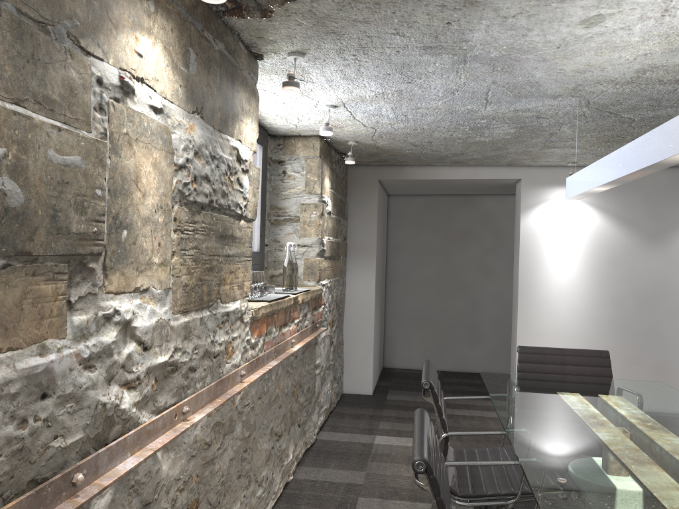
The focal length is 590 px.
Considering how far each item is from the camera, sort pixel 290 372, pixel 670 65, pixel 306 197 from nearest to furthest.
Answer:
1. pixel 670 65
2. pixel 290 372
3. pixel 306 197

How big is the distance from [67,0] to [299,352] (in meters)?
2.54

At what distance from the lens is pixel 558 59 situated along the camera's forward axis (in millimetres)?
2448

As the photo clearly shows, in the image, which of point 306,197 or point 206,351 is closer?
point 206,351

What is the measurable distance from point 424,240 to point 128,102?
5.51 meters

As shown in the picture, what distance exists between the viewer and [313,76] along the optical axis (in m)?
2.79

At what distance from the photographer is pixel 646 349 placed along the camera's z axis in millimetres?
5136

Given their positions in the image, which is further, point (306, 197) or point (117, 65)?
point (306, 197)

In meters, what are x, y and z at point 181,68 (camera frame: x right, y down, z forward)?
(-0.48, -0.56, 1.78)

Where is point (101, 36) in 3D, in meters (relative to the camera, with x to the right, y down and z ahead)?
(-0.54, -0.50, 1.35)

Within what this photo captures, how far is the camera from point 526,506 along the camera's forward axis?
3.12 m

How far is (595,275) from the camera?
520cm

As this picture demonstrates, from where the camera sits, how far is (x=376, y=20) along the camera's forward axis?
2.10m

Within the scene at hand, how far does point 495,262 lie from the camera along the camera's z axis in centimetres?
666

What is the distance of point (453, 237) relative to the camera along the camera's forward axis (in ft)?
22.1

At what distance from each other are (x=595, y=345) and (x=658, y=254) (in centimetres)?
96

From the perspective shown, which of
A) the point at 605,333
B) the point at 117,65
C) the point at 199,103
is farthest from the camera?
the point at 605,333

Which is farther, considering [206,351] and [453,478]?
[453,478]

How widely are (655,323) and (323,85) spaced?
387 cm

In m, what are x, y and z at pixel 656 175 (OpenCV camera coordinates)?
(2.76, -0.69, 5.13)

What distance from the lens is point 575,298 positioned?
5227mm

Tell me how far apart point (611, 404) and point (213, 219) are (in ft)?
5.93

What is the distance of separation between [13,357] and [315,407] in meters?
3.18
